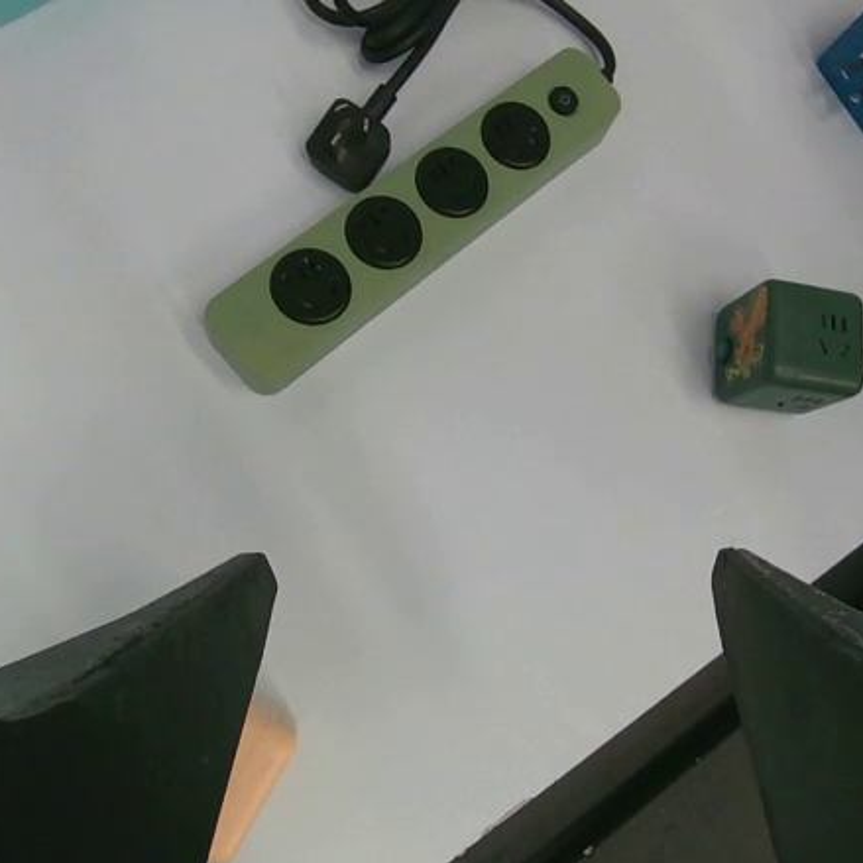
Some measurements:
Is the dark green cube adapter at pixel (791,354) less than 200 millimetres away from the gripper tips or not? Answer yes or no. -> no
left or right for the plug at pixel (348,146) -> left
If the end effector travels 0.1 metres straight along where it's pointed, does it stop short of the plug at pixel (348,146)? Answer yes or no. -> yes
